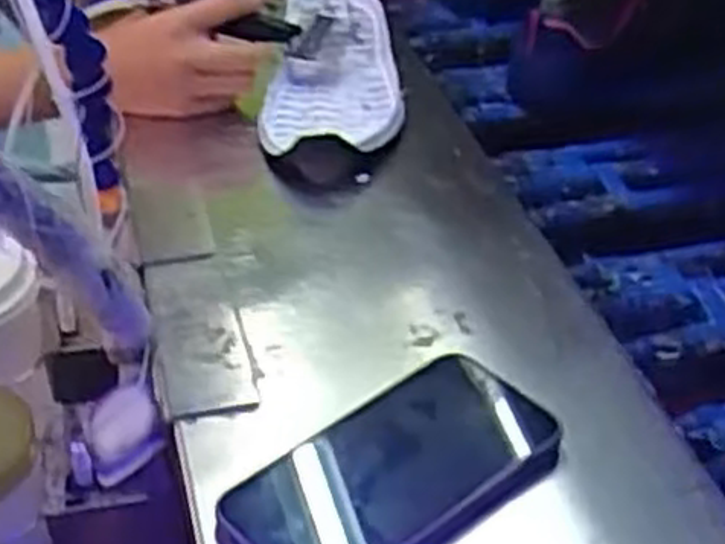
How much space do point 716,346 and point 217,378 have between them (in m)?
0.305

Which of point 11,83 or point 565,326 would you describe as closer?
point 565,326

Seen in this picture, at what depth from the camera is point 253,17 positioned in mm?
794

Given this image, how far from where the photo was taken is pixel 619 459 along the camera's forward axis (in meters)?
0.521

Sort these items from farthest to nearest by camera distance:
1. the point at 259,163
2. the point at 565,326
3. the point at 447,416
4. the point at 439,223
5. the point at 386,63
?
the point at 386,63
the point at 259,163
the point at 439,223
the point at 565,326
the point at 447,416

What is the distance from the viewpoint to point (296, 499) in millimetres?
474

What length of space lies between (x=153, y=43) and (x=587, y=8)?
0.328 metres

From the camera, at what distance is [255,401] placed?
54.2 centimetres

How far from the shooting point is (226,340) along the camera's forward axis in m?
0.585

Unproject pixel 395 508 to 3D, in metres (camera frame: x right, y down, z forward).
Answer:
(0.014, 0.105, 0.467)

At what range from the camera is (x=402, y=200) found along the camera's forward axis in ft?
2.316

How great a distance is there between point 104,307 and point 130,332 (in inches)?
1.01

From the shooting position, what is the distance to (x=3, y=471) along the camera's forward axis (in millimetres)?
553

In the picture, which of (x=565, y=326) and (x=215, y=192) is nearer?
(x=565, y=326)

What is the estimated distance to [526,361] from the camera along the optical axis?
22.32 inches

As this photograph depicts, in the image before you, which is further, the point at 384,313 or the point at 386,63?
the point at 386,63

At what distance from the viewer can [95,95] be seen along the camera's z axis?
0.646 metres

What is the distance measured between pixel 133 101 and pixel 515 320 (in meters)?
0.352

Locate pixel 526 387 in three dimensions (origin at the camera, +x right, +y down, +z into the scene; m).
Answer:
(0.083, 0.060, 0.549)

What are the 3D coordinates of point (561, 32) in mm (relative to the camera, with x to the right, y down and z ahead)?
(150, -180, 851)

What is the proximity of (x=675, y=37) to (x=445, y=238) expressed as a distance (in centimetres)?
36.0

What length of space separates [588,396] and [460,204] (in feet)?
0.613

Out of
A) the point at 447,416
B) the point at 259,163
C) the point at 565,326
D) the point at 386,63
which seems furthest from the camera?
the point at 386,63
